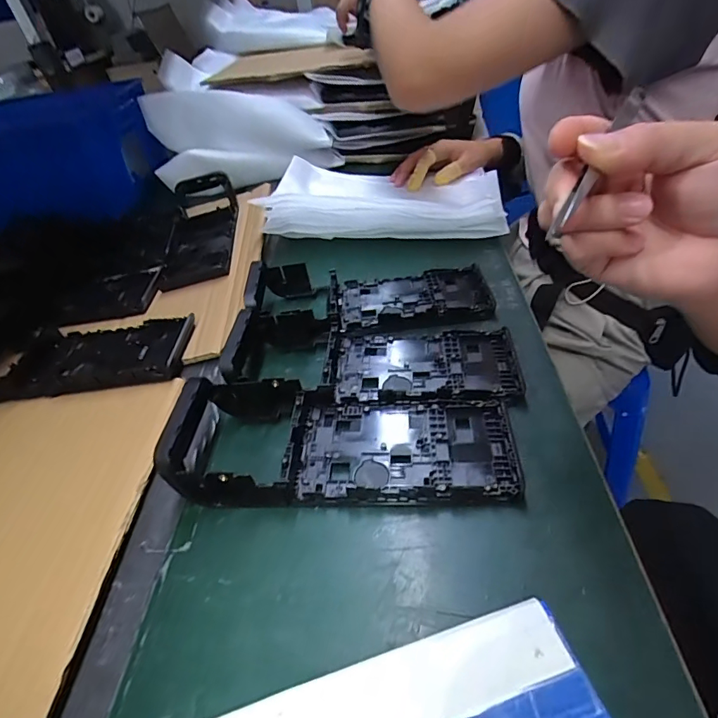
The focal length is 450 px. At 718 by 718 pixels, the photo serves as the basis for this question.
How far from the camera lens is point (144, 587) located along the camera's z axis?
0.254 metres

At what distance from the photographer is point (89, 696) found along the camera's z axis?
21.8 centimetres

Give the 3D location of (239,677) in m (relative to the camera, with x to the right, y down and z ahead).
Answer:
(-0.057, 0.152, 0.213)

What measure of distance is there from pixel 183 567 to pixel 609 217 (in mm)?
287

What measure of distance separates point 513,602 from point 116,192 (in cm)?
78.4

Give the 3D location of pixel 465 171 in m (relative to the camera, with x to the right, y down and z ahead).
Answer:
(0.144, -0.253, 0.604)

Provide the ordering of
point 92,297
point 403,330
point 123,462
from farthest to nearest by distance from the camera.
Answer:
point 92,297 → point 403,330 → point 123,462

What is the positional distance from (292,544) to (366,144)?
0.629 metres

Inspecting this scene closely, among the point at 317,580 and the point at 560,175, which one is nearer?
the point at 560,175

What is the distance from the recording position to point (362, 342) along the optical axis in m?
0.378

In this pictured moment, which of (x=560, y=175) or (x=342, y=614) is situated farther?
(x=342, y=614)

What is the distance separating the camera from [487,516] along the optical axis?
0.263m

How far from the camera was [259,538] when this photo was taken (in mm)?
268

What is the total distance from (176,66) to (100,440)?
637mm

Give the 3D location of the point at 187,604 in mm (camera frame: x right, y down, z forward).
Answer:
(-94, 134, 243)

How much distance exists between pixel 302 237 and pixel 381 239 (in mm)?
91

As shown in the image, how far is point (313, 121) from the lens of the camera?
26.44 inches

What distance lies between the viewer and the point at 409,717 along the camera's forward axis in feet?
0.629

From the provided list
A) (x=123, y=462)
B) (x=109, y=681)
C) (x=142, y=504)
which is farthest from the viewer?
(x=123, y=462)

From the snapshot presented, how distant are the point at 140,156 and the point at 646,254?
788 millimetres

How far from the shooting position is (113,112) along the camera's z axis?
2.235 ft

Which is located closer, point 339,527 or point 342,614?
point 342,614

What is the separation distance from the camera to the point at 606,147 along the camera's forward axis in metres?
0.178
